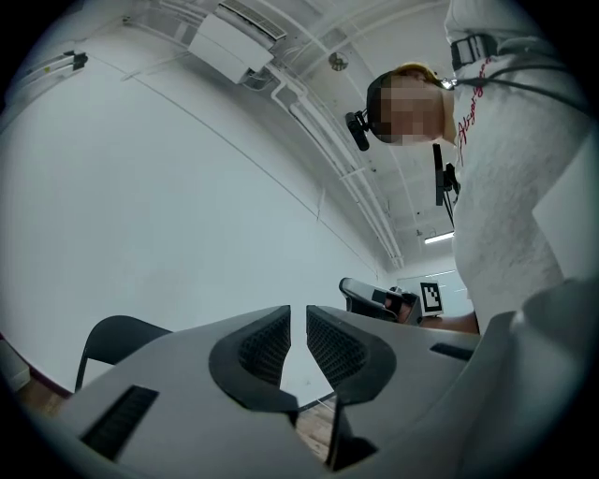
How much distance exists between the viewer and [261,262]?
1.036 m

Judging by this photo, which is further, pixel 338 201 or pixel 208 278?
pixel 338 201

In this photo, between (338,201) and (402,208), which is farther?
(402,208)

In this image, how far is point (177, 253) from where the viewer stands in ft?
2.133

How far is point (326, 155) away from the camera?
1.588 metres

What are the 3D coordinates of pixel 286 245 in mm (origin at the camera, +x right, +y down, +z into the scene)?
(-107, 66, 1262)

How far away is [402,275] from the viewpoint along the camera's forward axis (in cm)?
372.1

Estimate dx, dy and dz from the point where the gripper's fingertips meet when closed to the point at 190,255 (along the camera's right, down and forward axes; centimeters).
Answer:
(-63.6, 4.9, 59.1)

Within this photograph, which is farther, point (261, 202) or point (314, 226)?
point (314, 226)

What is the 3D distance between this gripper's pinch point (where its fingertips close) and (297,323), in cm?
123.3

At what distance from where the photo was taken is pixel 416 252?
358.9 centimetres

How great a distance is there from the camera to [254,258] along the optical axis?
100.0cm

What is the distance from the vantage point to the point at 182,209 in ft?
2.332

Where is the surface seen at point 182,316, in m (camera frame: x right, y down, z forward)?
(-0.636, 0.432, 0.589)

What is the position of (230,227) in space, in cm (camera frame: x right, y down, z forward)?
(-47.2, -7.3, 92.4)

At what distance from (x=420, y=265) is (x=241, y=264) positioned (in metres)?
4.765

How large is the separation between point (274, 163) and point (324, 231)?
996 millimetres

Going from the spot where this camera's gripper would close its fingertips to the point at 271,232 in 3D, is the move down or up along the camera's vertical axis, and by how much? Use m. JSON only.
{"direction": "up", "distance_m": 0.102}

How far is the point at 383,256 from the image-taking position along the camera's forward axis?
3.892 meters

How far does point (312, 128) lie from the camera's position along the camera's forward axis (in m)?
1.324

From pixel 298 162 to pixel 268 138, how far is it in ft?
1.613

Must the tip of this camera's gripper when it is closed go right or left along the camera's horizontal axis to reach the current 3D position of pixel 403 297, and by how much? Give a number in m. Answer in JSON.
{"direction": "right", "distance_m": 0.174}

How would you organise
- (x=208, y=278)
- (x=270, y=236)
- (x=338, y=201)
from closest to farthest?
(x=208, y=278) < (x=270, y=236) < (x=338, y=201)

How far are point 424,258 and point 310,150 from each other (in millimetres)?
4288

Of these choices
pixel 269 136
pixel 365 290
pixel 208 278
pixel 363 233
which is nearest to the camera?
pixel 365 290

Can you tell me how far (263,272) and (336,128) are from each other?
198.2cm

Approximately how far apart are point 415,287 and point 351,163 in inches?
158.85
